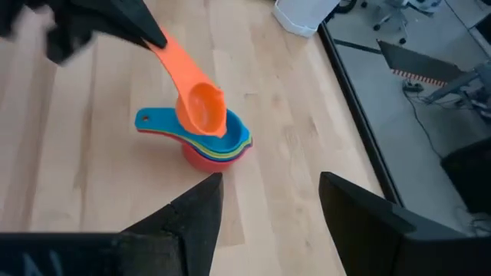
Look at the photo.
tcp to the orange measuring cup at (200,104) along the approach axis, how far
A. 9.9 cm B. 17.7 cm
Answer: B.
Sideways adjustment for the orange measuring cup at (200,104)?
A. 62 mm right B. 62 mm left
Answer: B.
